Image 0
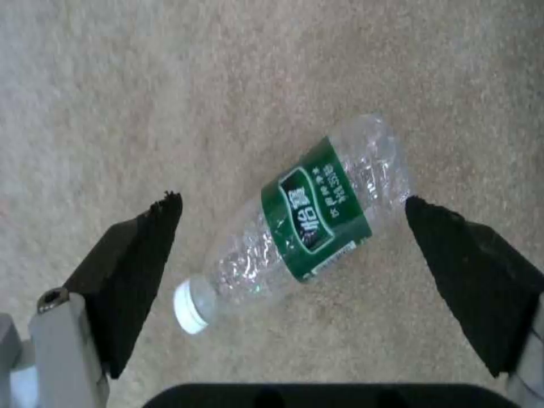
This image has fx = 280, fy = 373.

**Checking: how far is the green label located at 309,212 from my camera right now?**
about 17.4cm

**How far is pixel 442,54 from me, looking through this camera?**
about 23.3cm

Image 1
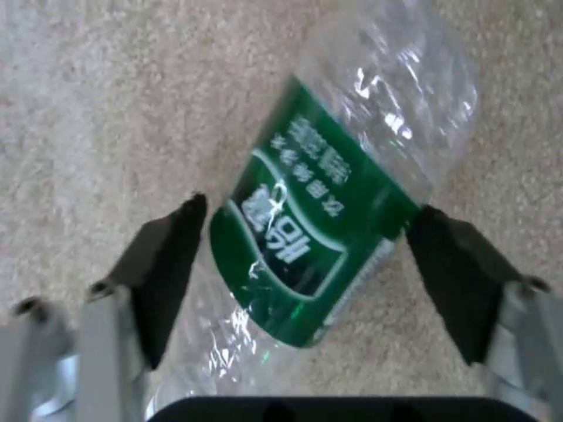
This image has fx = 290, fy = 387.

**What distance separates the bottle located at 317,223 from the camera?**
about 9.0cm

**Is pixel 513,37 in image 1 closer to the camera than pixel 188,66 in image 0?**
yes

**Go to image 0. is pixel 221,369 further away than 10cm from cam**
yes

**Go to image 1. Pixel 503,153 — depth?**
about 14.7cm

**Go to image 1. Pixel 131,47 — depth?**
about 16.5cm

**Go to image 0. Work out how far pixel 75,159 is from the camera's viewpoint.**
about 25.7cm

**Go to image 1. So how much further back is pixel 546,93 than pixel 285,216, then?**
about 5.0cm

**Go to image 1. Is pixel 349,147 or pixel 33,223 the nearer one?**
pixel 349,147

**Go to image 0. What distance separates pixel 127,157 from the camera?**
about 25.4cm

